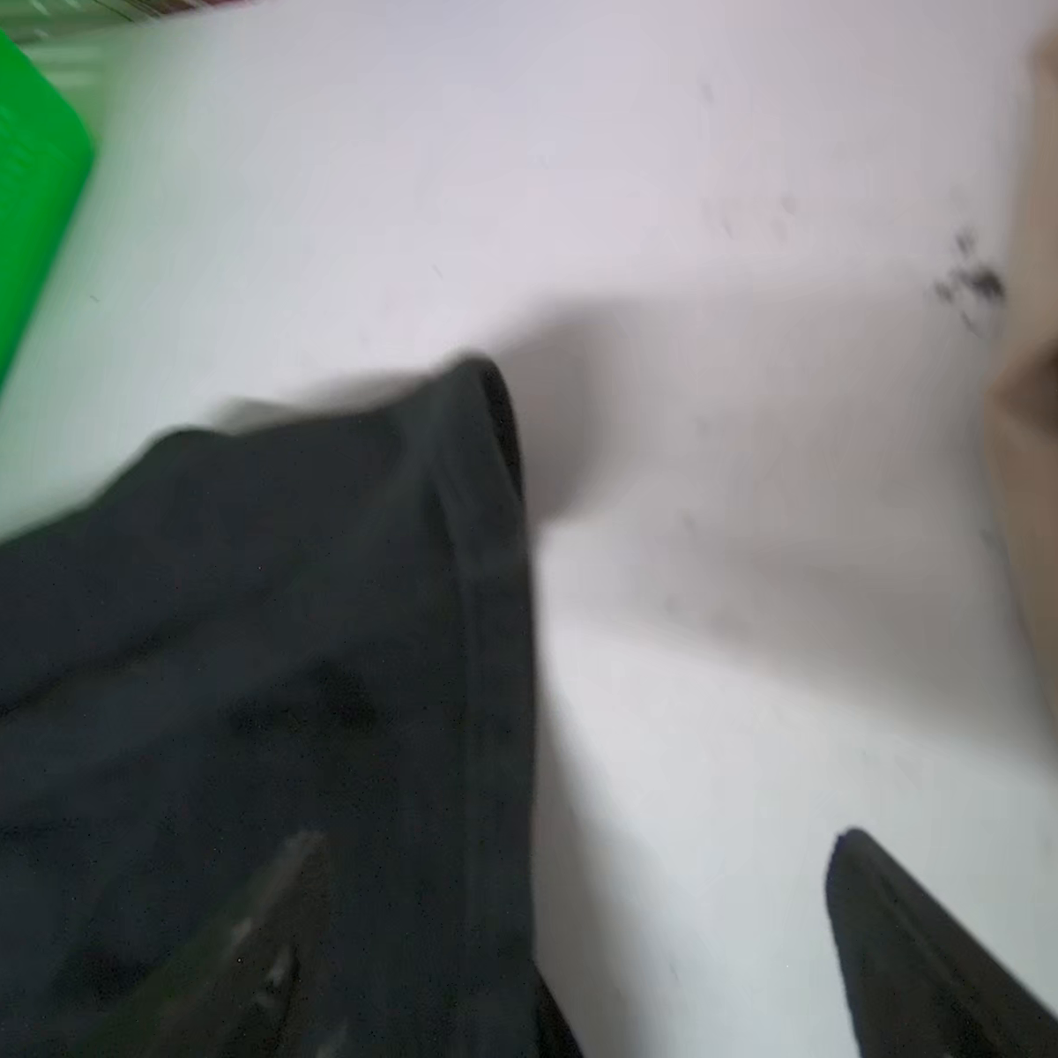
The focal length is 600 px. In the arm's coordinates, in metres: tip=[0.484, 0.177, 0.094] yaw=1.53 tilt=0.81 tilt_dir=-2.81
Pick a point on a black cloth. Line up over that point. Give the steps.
Black cloth: at (227, 666)
Where the gripper would land: (672, 789)
Gap right in the picture ~ -0.143 m
Gap up in the picture ~ 0.032 m
Picture right, in the arm's axes = (cos(yaw), sin(yaw)) = (cos(1.53), sin(1.53)) = (0.041, 0.999)
Picture up, in the arm's axes = (-sin(yaw), cos(yaw)) = (-0.999, 0.041)
Move = gap right * picture right + gap up * picture up = -0.143 * (0.041, 0.999) + 0.032 * (-0.999, 0.041) = (-0.038, -0.142) m
New position = tip + move = (0.484, 0.177) + (-0.038, -0.142) = (0.446, 0.035) m
Length of the move = sqrt((-0.038)**2 + (-0.142)**2) = 0.147 m
Lined up before the move (within 0.02 m)? 0.147 >= 0.02, so no
